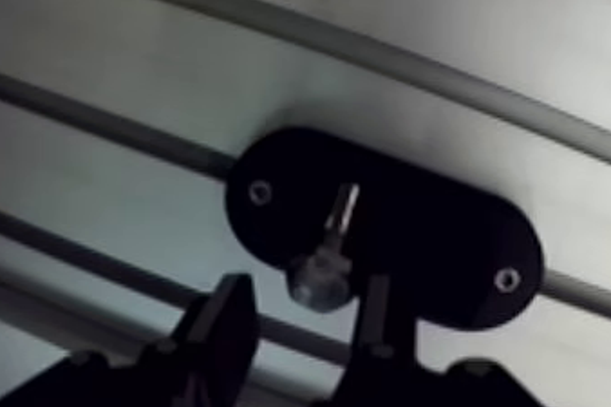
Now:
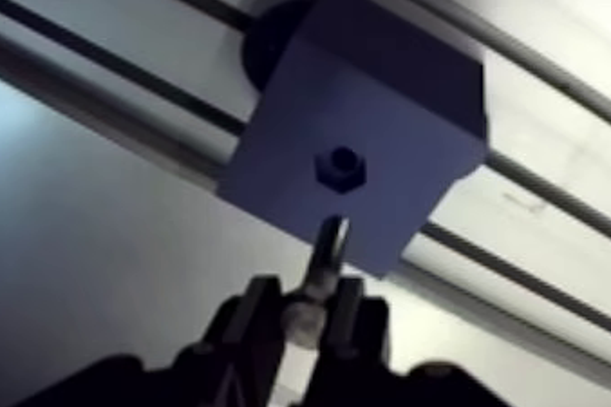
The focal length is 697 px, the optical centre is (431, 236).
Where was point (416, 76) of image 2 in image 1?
out of view
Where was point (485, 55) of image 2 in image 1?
out of view
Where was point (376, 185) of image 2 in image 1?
out of view
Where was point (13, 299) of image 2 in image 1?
out of view
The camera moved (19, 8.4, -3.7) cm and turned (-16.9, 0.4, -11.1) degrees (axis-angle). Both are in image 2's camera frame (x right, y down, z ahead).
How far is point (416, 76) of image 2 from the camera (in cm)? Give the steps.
In image 1: out of view, so can't triangulate
Depth ≈ 24.3 cm
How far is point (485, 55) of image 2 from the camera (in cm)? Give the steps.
In image 1: out of view, so can't triangulate
Depth ≈ 28.9 cm
